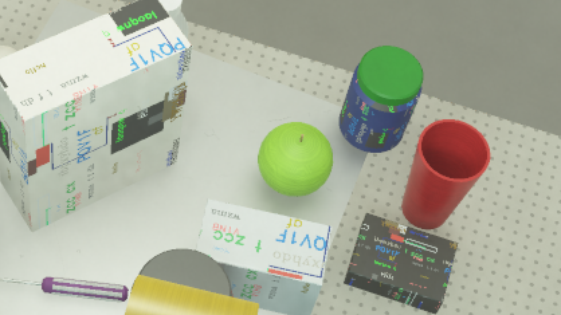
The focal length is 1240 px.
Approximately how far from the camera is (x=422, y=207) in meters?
1.181

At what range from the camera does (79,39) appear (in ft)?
3.417

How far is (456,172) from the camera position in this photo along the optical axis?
1199 mm

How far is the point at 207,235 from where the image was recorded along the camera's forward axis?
1096mm

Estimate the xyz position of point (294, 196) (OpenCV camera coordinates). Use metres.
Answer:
(0.013, 0.037, 1.193)

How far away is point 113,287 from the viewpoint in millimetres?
1121

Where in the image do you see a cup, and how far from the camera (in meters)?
(451, 160), 1.195 meters

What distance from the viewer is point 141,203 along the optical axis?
1.189m

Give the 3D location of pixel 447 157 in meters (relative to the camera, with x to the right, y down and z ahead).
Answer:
(0.160, 0.000, 1.195)

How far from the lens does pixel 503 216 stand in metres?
1.239

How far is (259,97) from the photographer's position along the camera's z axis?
127.2cm

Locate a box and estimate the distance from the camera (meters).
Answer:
(267, 255), 1.094 meters

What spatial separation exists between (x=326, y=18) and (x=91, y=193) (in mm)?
1046
